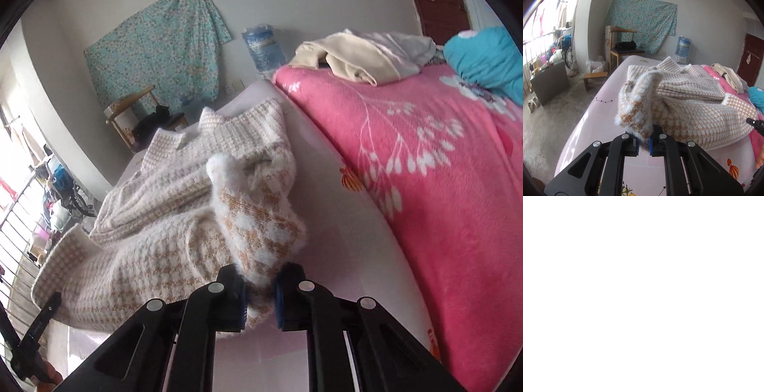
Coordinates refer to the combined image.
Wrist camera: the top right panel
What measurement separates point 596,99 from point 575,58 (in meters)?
1.51

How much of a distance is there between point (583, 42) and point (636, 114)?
1535 mm

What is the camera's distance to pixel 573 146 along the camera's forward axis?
0.427 feet

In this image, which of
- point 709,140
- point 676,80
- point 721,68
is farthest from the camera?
point 721,68

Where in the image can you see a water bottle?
(683, 46)

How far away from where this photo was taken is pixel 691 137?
0.359 feet

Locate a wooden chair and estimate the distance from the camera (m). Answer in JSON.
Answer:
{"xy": [622, 51], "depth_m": 1.002}

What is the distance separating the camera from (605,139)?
0.16 meters

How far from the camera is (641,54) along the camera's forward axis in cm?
115.4

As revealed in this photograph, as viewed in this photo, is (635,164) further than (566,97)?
No

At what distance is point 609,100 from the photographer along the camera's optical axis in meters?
0.25

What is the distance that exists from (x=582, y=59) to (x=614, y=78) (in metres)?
1.32

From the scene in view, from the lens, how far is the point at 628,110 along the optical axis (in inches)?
3.40

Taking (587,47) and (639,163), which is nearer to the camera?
(639,163)

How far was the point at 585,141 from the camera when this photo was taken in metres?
0.15

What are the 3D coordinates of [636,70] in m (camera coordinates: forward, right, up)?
(0.354, -0.031, 0.103)

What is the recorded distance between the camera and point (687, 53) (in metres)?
1.49

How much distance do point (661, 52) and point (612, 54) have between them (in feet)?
3.14

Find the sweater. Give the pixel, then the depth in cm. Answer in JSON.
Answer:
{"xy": [696, 114], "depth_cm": 13.3}

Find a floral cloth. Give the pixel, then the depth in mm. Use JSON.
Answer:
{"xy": [643, 22], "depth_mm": 1309}

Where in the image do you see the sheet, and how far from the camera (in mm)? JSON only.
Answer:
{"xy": [595, 120], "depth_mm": 188}

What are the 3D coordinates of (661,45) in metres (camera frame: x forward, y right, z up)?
(1.598, 0.329, 0.984)
